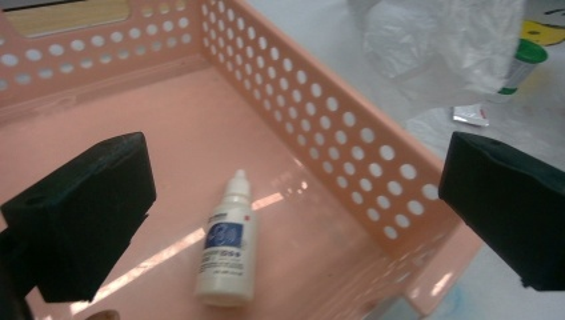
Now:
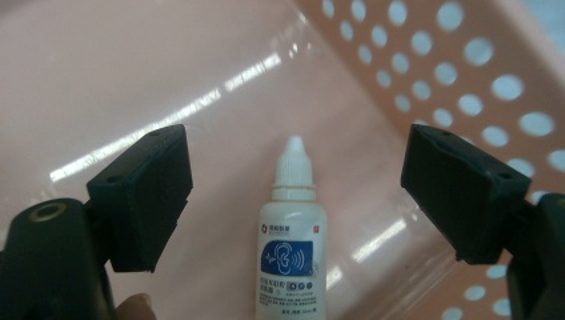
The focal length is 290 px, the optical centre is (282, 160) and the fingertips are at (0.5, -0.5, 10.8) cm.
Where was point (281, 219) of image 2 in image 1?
[222, 210]
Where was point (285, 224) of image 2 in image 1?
[224, 212]
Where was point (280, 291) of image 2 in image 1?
[214, 257]
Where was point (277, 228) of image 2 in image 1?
[219, 215]
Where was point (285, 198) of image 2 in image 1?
[228, 201]
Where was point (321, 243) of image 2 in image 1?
[251, 229]
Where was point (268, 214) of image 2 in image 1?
[214, 210]
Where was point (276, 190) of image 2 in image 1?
[223, 198]
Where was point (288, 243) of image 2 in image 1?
[225, 224]
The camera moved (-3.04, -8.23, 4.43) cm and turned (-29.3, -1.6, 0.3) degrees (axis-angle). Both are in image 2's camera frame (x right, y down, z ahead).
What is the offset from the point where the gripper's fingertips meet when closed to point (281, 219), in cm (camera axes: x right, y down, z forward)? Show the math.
Match in image 1: (222, 210)
Lens distortion: small
Without the rotation = (222, 210) rotated by (29.3, 1.6, -0.3) degrees = (228, 58)
Disparity in y = 58 − 219 = -161 px
Pixels from centre = 58 − 160 = -102 px
Depth = (focal length × move down − pixels from centre × move ahead) ÷ disparity = (290 × (-8.23) − (-102) × 4.43) ÷ (-161) = (-2386.7 − (-451.86)) ÷ (-161) = -1934.84 ÷ (-161) = 12.0 cm
Right of the camera = (x − centre x) × depth ÷ focal length = (281 − 282) × 12.0 ÷ 290 = 0.0 cm
Down from the camera = (y − centre y) × depth ÷ focal length = (219 − 160) × 12.0 ÷ 290 = 2.4 cm
From the fingertips = (right, down, depth) − fingertips = (0.0, 2.4, 12.0) − (0.5, -0.5, 10.8) = (-0.5, 2.9, 1.2) cm
If I closed now, would that point be between the fingertips? no
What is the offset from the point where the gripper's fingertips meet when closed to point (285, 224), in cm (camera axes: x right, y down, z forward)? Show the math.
Match in image 1: (224, 212)
Lens distortion: small
Without the rotation = (224, 212) rotated by (29.3, 1.6, -0.3) degrees = (230, 60)
Disparity in y = 60 − 224 = -164 px
Pixels from centre = 60 − 160 = -100 px
Depth = (focal length × move down − pixels from centre × move ahead) ÷ disparity = (290 × (-8.23) − (-100) × 4.43) ÷ (-164) = (-2386.7 − (-443)) ÷ (-164) = -1943.7 ÷ (-164) = 11.9 cm
Right of the camera = (x − centre x) × depth ÷ focal length = (285 − 282) × 11.9 ÷ 290 = 0.1 cm
Down from the camera = (y − centre y) × depth ÷ focal length = (224 − 160) × 11.9 ÷ 290 = 2.6 cm
From the fingertips = (right, down, depth) − fingertips = (0.1, 2.6, 11.9) − (0.5, -0.5, 10.8) = (-0.4, 3.1, 1.1) cm
If I closed now, would that point be between the fingertips? no
